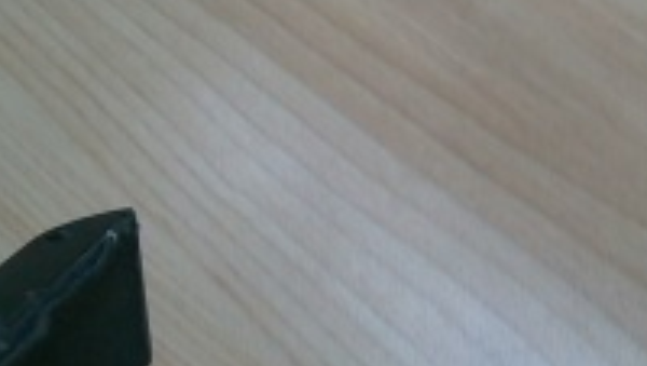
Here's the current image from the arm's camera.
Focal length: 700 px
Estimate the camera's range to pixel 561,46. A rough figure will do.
Around 194 mm.

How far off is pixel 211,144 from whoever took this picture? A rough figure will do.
Around 194 mm.

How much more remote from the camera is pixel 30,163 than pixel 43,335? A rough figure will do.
Around 130 mm.

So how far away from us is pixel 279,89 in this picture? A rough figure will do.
Around 201 mm.

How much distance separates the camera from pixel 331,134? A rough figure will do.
Around 190 mm.

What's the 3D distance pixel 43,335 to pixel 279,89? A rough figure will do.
Around 139 mm.

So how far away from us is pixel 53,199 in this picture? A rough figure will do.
Around 192 mm.

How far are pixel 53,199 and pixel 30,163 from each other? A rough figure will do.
Around 15 mm.

